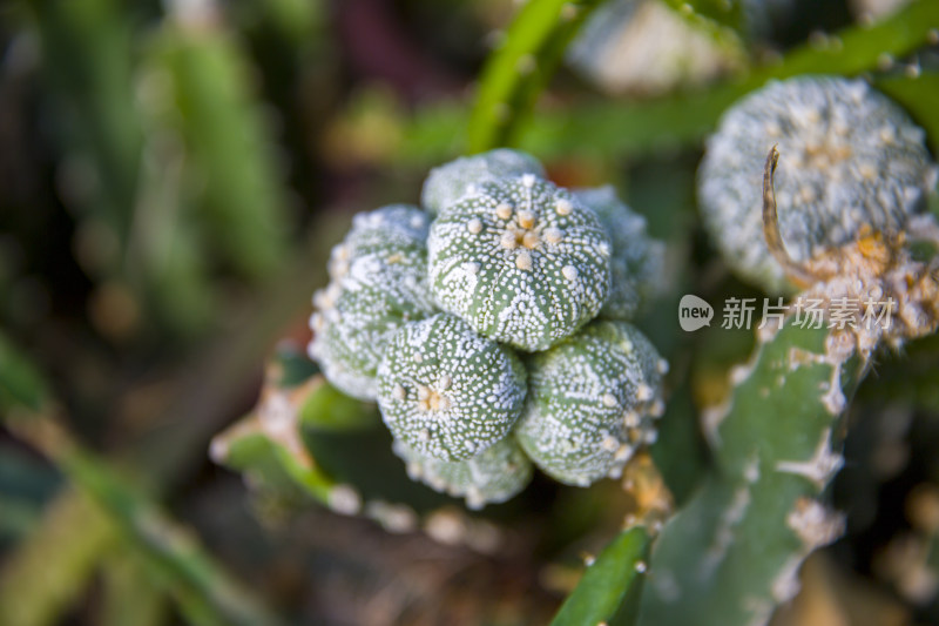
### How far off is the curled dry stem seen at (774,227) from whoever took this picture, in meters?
0.18 meters

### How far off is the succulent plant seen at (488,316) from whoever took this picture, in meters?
0.17 meters

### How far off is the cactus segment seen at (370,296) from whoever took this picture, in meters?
0.18 meters

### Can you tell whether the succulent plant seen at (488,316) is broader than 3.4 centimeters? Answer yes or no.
yes

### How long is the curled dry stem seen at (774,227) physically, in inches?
1 inch

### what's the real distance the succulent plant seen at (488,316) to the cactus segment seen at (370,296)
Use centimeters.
2 centimeters

